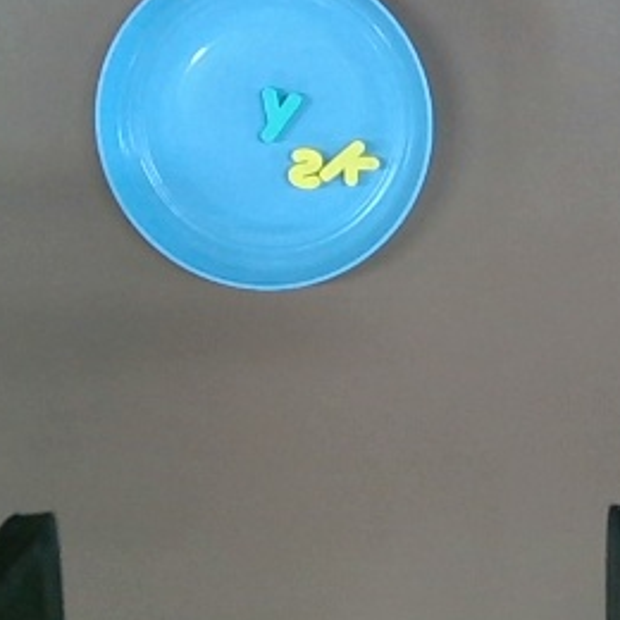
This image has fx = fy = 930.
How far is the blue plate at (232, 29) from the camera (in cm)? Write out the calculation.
True span ≈ 19.7 cm
Edges: (96, 121), (432, 121)
Span in the image = 432 − 96 = 336 px
Depth = focal length × true span ÷ span in the image = 930 × 19.7 ÷ 336 = 54.5 cm
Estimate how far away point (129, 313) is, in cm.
58.4
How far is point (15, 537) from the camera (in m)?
0.142
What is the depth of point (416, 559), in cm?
60.7
